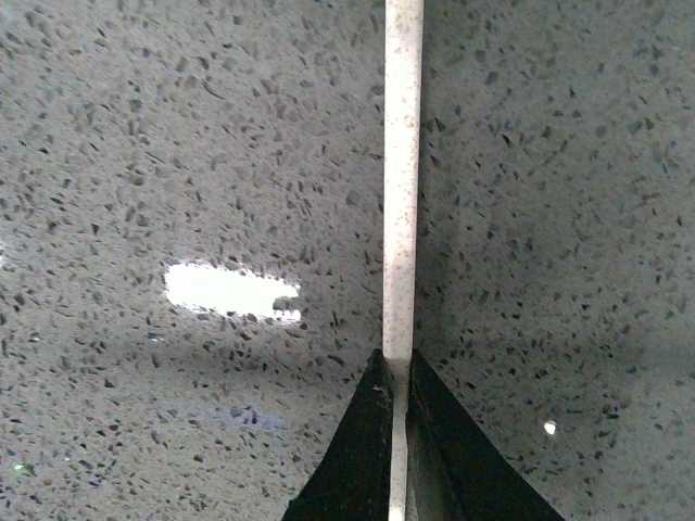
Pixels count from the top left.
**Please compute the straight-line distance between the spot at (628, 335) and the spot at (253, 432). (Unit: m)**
Looks like 0.093 m.

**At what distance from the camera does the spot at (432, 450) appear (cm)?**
I'd say 7.3 cm.

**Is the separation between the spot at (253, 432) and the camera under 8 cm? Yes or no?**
no

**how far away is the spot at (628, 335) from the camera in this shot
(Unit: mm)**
99 mm from the camera.

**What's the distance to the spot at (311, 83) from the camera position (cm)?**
9.0 cm from the camera.

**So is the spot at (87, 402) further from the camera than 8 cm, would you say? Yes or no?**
yes

